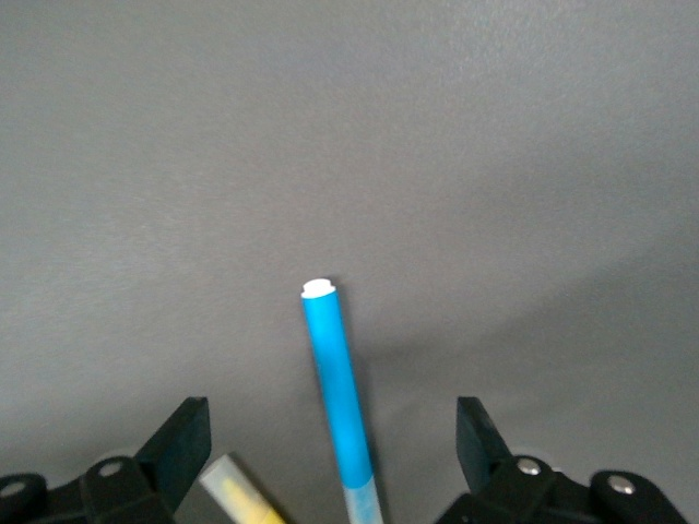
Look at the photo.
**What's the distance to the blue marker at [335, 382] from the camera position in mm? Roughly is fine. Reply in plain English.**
It's about 194 mm away.

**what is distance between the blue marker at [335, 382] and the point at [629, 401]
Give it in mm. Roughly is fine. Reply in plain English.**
My estimate is 139 mm.

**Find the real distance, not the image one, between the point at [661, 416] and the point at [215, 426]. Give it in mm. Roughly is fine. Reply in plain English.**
The distance is about 215 mm.

